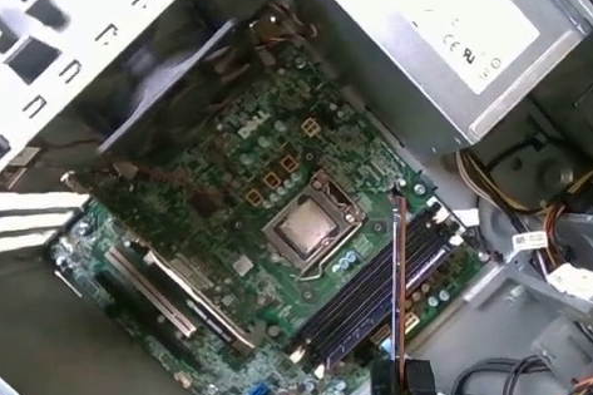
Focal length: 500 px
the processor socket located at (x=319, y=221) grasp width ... 67mm
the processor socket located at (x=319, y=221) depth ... 375mm
